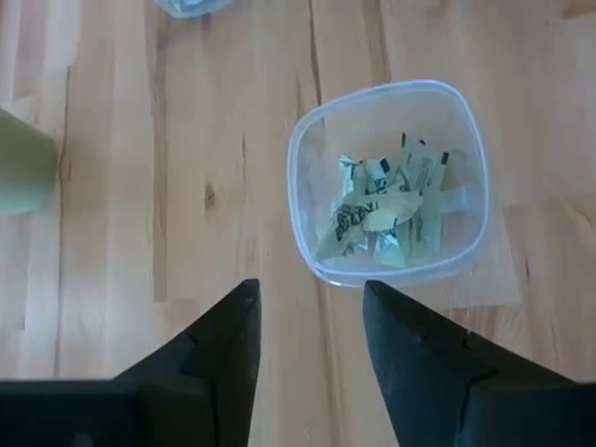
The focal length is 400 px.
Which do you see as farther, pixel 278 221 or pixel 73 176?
pixel 73 176

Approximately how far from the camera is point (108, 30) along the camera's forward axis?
0.345 meters

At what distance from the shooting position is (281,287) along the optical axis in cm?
24.2

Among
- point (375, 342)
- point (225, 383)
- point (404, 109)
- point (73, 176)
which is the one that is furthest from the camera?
point (73, 176)

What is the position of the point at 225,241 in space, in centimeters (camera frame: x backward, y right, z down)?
(-26.2, -4.8, 1.2)

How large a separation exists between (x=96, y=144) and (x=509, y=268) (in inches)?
12.16

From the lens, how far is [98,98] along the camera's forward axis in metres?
0.333

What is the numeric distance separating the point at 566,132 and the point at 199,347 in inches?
8.39

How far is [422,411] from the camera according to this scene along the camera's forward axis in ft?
0.242

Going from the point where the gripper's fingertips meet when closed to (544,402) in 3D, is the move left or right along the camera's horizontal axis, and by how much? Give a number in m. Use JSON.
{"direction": "right", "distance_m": 0.023}

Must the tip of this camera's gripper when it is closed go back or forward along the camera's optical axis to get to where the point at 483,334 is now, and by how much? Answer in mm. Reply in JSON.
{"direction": "forward", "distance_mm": 90}

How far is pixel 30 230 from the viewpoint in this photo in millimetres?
332

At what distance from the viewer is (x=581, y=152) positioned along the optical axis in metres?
0.201

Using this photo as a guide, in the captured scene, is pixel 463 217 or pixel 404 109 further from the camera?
pixel 404 109

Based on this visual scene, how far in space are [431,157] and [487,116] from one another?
0.040 metres

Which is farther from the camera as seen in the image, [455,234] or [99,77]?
[99,77]

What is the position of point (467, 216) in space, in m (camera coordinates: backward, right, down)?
(-0.213, 0.087, -0.003)

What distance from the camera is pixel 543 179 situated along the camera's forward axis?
0.669 ft

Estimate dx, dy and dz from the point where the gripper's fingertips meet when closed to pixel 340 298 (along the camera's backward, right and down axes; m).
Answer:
(-0.118, 0.020, 0.022)

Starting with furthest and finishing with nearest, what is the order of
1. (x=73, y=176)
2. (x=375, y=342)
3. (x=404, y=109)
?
(x=73, y=176)
(x=404, y=109)
(x=375, y=342)

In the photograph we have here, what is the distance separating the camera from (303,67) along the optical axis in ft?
0.873

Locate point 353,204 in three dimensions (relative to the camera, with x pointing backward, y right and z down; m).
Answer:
(-0.194, 0.026, -0.009)

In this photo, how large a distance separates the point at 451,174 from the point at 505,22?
0.294ft

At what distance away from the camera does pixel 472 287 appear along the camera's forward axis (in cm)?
20.5

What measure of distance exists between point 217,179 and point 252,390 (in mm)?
200

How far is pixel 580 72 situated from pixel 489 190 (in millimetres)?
73

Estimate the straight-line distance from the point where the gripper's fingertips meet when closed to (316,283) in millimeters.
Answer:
126
